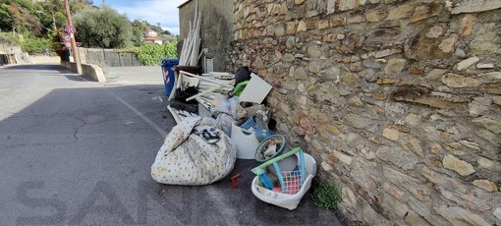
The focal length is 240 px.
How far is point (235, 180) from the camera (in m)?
2.648
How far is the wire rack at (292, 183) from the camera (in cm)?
222.1
